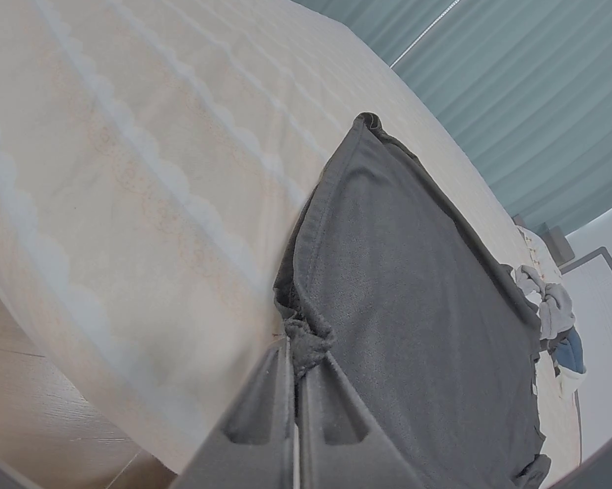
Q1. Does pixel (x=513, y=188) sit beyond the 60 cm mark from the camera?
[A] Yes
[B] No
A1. A

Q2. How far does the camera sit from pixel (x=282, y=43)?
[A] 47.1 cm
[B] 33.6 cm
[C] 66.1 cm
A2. B

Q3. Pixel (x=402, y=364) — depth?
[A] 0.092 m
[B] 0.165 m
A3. B

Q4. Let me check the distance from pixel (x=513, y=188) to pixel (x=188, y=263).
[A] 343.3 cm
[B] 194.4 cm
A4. B

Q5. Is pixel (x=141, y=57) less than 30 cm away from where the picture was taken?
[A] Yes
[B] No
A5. A

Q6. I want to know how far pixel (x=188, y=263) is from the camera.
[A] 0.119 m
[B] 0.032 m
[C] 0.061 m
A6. A

